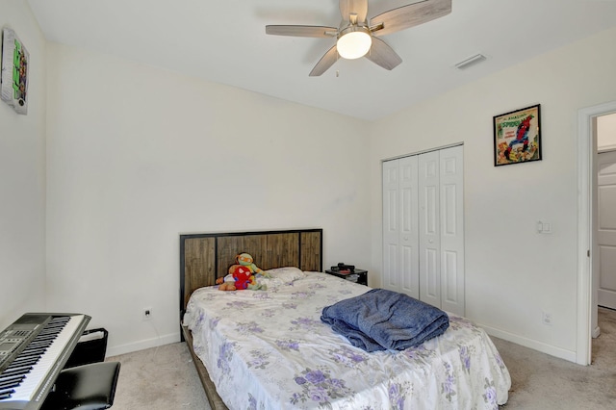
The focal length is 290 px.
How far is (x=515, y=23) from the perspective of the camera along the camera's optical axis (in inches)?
85.4

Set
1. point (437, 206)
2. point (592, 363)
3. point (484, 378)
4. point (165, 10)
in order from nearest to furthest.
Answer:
point (484, 378) → point (165, 10) → point (592, 363) → point (437, 206)

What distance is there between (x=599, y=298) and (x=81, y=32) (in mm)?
6424

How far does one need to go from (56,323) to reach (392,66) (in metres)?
2.72

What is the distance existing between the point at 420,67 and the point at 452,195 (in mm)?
1497

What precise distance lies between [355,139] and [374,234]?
1.48 metres

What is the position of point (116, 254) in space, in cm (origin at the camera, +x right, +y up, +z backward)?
(-174, -45, -260)

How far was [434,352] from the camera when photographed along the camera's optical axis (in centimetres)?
152

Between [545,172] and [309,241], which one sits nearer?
[545,172]

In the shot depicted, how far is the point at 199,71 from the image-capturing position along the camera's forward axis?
2.90m

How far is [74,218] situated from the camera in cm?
244

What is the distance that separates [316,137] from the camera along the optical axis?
392cm

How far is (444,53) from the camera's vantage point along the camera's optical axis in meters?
2.56

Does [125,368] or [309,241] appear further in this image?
[309,241]

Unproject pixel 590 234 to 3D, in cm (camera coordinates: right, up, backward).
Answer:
(238, -25, -241)

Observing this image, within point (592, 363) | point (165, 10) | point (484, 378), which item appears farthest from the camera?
point (592, 363)

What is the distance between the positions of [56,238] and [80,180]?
509 millimetres

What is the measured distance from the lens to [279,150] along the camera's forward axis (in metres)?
3.59

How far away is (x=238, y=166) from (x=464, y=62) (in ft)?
8.24

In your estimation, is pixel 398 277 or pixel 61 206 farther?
pixel 398 277

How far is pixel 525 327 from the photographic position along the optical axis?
275 centimetres

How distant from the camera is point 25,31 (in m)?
1.89

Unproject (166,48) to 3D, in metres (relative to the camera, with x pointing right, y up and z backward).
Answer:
(-1.24, 1.37, -2.51)
